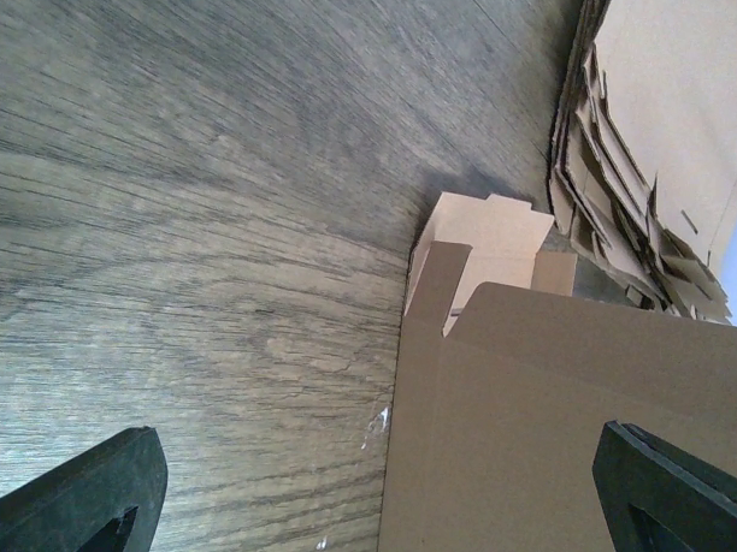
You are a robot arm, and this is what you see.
### Is it the spot at pixel column 54, row 478 or the spot at pixel column 418, row 391 that's closer to the camera?
spot at pixel column 54, row 478

### Is the gap between the camera and the spot at pixel column 373, row 326 smaller than 46 centimetres? Answer yes or no.
yes

### Which of the spot at pixel column 143, row 344 and the spot at pixel column 426, row 245 is the camera farther from?
spot at pixel column 426, row 245

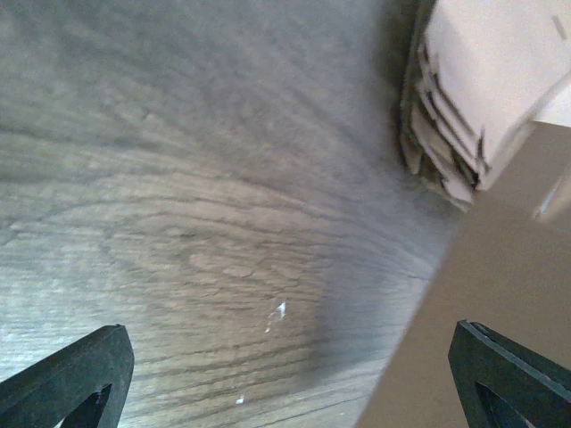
### Is it the spot at pixel column 209, row 349 or the spot at pixel column 284, row 359 that's closer to the camera?
spot at pixel column 209, row 349

### Is the gap between the camera and the spot at pixel column 449, row 184 smaller than 15 centimetres? Answer yes or no.
no

### Which of the spot at pixel column 523, row 69 and the spot at pixel column 131, row 395 is the camera farther from?
spot at pixel column 523, row 69

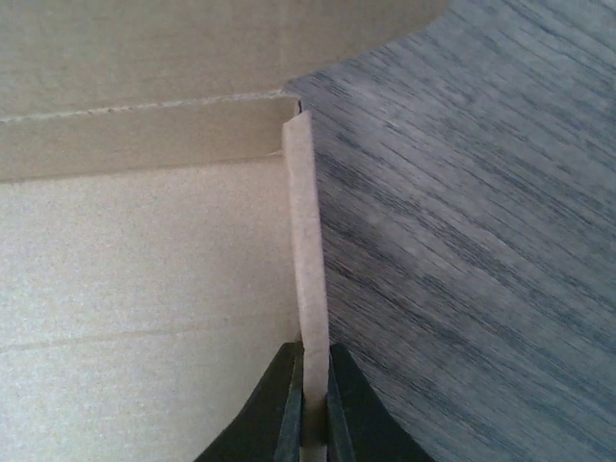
### Is the gap between the camera and the spot at pixel column 489, row 38 smaller than 4.5 centimetres? Answer yes or no.
no

